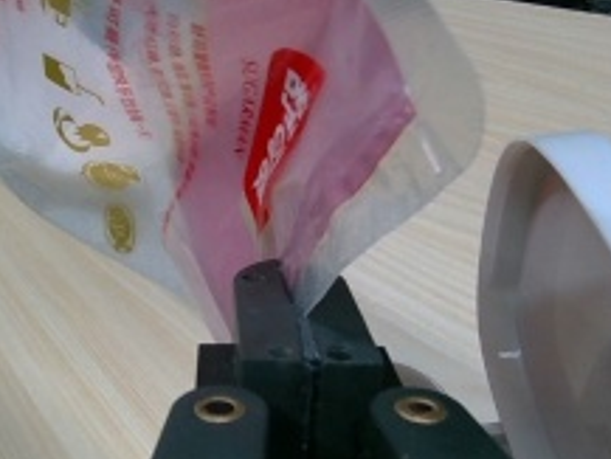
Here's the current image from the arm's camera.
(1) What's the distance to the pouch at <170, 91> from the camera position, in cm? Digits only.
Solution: 12.6
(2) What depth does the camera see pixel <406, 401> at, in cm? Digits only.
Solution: 7.5
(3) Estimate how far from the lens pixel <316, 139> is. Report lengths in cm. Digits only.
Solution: 11.1
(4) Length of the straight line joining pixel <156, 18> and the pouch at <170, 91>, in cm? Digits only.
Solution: 1.6
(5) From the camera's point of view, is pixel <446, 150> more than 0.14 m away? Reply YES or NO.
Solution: NO
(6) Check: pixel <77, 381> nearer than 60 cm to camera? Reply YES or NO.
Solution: YES
